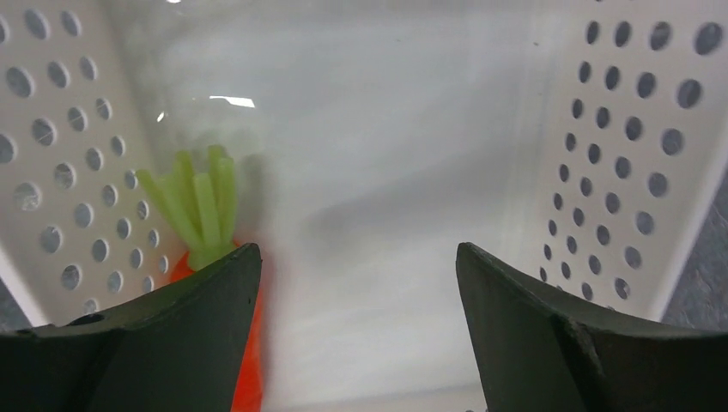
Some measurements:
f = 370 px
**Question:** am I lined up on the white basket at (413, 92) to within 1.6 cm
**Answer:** no

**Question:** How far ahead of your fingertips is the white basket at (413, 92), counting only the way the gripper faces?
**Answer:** About 68 mm.

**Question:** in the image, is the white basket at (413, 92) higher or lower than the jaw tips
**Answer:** Higher.

